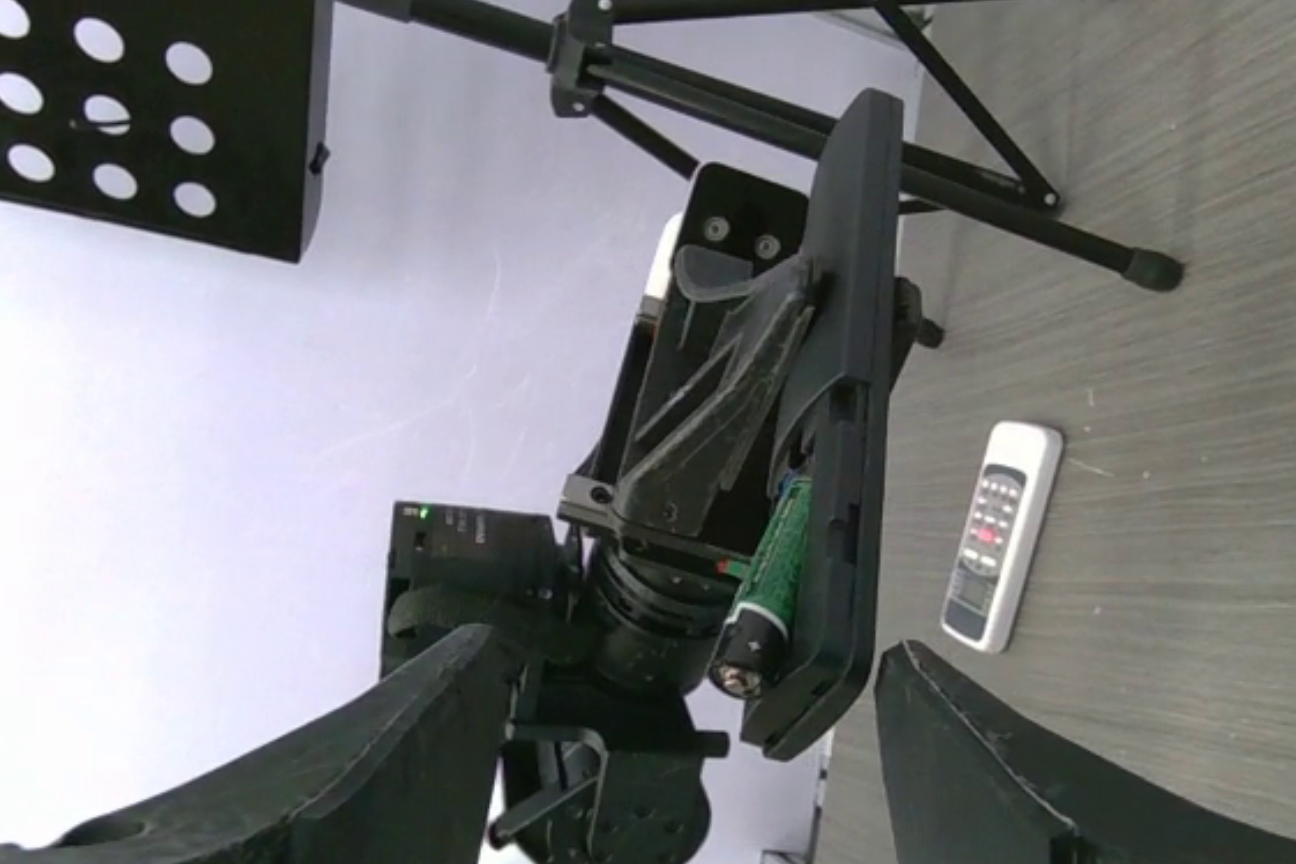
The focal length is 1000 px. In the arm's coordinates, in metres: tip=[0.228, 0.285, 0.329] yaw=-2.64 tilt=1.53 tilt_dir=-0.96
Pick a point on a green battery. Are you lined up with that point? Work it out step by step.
Green battery: at (754, 645)
Where the gripper would land, going straight down: (735, 671)
Offset right in the picture ~ 0.005 m
Offset up in the picture ~ 0.002 m
Picture right, in the arm's axes = (cos(yaw), sin(yaw)) = (cos(-2.64), sin(-2.64)) = (-0.877, -0.481)
Picture up, in the arm's axes = (-sin(yaw), cos(yaw)) = (0.481, -0.877)
Move = offset right * picture right + offset up * picture up = 0.005 * (-0.877, -0.481) + 0.002 * (0.481, -0.877) = (-0.003, -0.004) m
Goal = tip + move = (0.228, 0.285) + (-0.003, -0.004) = (0.225, 0.281) m
Distance to move = sqrt((-0.003)**2 + (-0.004)**2) = 0.005 m
Lined up (within 0.02 m)? 0.005 < 0.02, so yes
